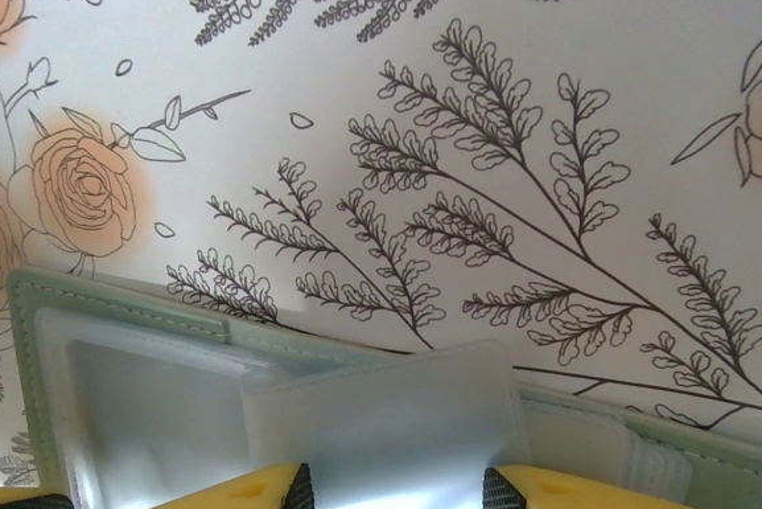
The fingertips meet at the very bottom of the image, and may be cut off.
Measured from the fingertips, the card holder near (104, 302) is 3.0 inches away.
